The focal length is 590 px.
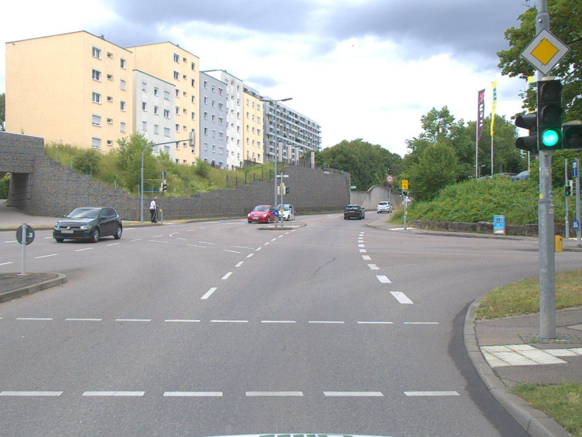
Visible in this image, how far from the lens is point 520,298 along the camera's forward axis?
9.94 m

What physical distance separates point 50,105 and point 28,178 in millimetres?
26247

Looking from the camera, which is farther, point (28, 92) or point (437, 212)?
point (28, 92)

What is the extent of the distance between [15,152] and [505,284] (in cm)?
4473

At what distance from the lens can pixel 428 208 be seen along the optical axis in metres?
43.3

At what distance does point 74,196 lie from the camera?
149 feet

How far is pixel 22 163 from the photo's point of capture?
4756cm

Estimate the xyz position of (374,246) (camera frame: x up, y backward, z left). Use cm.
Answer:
(-115, -2530, -356)

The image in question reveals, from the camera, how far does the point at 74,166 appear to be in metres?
48.0

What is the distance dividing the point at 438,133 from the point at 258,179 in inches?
989

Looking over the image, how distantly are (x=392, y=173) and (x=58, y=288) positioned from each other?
129 feet

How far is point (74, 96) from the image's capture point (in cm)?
6982

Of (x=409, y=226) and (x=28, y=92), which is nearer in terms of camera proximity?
(x=409, y=226)

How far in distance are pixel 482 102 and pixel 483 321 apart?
4255cm

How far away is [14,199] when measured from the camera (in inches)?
2013

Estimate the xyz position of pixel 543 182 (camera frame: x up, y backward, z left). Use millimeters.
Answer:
(2239, -39535, -16655)

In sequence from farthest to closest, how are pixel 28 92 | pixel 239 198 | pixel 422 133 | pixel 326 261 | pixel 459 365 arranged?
pixel 28 92
pixel 239 198
pixel 422 133
pixel 326 261
pixel 459 365

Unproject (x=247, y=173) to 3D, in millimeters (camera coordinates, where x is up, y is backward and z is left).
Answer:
(5340, -74237, 5452)

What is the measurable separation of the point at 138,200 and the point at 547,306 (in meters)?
40.9

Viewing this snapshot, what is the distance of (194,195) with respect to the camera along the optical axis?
185 feet

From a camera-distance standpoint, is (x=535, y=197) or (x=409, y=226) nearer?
(x=535, y=197)

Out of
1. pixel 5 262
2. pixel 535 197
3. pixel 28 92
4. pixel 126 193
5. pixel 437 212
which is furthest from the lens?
pixel 28 92

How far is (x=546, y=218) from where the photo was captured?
113 feet
